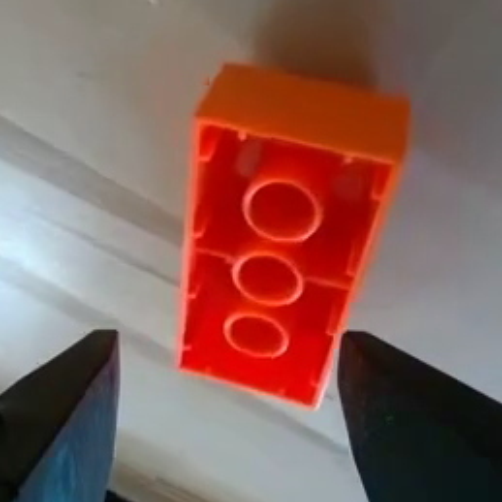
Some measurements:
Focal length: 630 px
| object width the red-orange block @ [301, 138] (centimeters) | 2.9 |
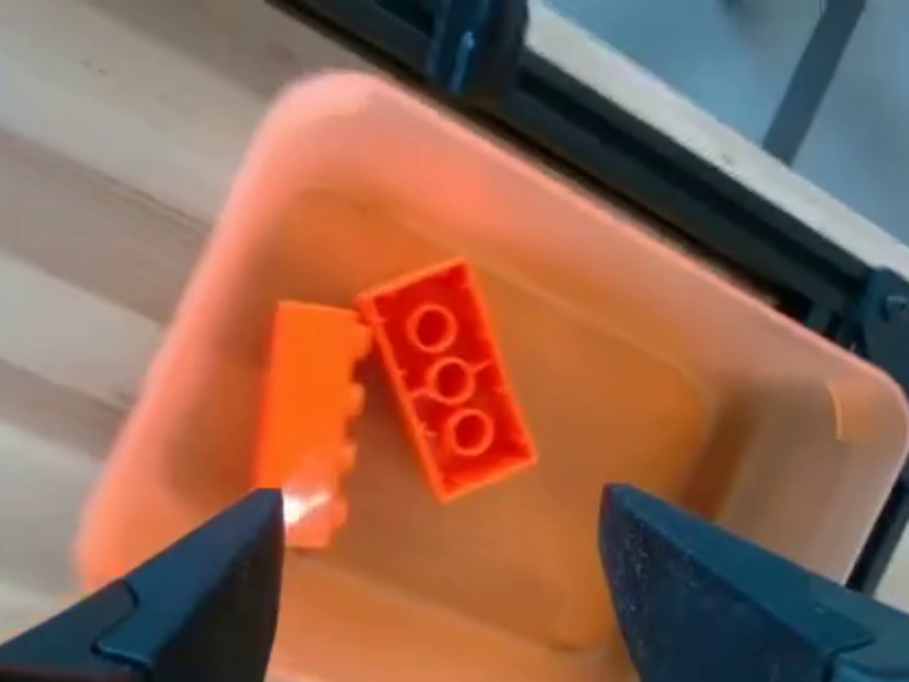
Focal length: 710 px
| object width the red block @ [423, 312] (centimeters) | 3.3 |
